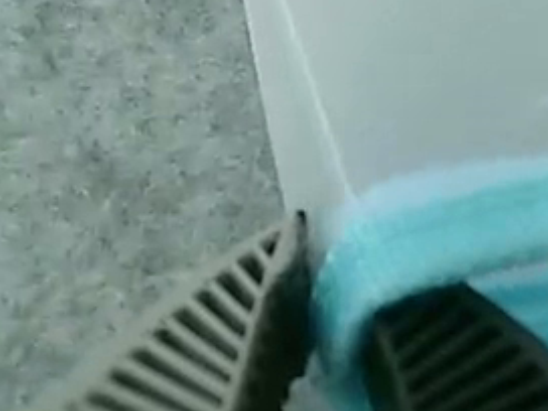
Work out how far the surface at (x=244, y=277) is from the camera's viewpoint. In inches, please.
4.7 inches.
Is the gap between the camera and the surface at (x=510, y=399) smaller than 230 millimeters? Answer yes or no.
Yes.
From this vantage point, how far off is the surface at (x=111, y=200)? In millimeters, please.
206 millimeters.
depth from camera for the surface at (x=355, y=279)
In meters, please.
0.116 meters.
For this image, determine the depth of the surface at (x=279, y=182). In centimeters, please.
19.4 centimeters.
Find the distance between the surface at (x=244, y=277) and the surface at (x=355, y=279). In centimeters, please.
1.5 centimeters.
